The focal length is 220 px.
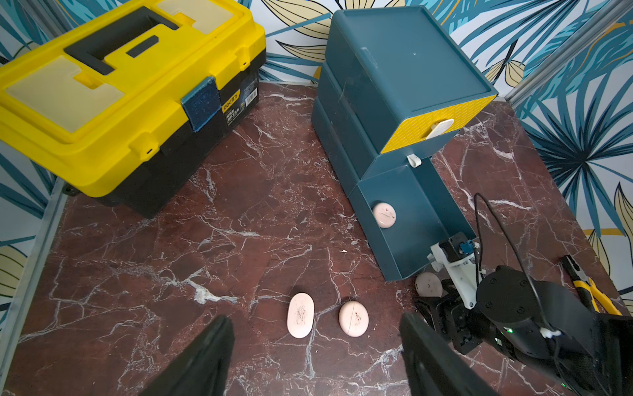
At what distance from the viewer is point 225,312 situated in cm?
34.9

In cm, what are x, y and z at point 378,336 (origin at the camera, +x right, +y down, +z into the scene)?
(10.7, 22.3, 37.7)

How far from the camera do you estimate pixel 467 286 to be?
313 mm

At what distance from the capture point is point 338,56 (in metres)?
0.351

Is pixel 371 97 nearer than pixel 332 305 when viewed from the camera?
Yes

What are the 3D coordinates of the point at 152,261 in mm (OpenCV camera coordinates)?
(-265, 97, 357)

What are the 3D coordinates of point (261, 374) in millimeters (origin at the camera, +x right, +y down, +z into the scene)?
(-81, 245, 327)

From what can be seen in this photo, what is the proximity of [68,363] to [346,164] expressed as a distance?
0.488 m

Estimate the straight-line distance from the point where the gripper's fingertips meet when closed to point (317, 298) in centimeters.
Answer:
30.8

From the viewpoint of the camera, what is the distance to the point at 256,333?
34.5cm

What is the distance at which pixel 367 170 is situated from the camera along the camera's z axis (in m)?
0.376

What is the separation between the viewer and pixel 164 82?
0.915ft

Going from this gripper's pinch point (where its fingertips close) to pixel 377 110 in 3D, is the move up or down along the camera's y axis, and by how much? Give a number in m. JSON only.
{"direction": "up", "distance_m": 0.164}

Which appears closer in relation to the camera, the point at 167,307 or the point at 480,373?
the point at 167,307

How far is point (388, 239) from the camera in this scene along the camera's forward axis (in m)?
0.448

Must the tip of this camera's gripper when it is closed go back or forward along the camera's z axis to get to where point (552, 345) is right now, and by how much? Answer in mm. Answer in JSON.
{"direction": "forward", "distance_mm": 118}

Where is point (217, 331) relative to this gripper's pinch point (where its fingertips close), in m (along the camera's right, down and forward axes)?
(-0.036, -0.004, -0.014)

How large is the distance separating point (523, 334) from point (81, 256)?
1.913ft

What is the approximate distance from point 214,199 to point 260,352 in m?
0.254

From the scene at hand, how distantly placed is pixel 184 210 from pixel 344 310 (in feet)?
1.062

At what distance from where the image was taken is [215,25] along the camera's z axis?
0.341 m

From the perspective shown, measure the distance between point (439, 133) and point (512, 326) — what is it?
245 mm

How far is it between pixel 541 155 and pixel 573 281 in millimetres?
391

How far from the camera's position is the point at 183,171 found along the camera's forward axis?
386 mm

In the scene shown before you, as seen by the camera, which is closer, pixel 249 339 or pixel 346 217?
pixel 249 339

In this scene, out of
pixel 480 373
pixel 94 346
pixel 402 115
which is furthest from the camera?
pixel 480 373

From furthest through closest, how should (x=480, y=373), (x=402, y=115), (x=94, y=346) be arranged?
(x=480, y=373), (x=94, y=346), (x=402, y=115)
